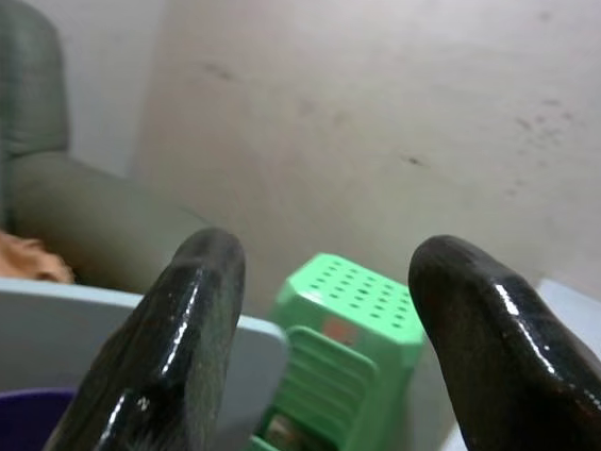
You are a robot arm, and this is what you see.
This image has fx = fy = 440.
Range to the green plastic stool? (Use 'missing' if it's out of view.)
29.0 inches

